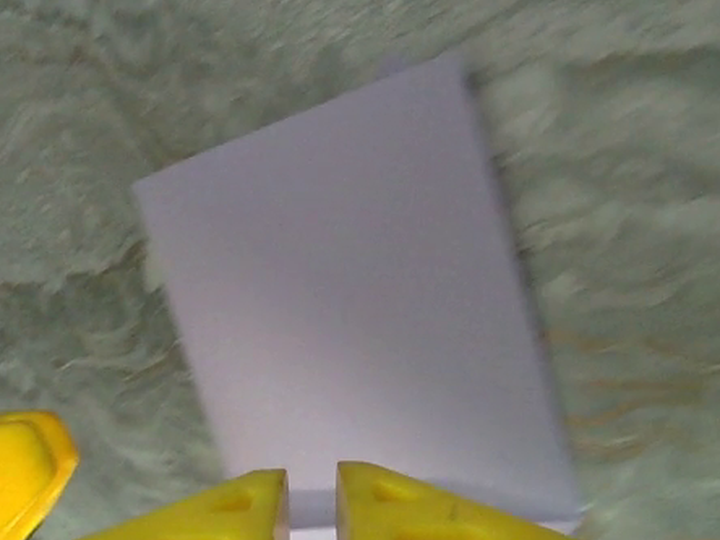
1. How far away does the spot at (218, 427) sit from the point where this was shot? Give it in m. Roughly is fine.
0.21m
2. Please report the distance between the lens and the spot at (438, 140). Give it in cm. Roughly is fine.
15cm
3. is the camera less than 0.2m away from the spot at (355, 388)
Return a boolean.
true
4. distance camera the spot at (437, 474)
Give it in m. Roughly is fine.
0.16m
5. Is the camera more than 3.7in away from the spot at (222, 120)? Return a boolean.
true
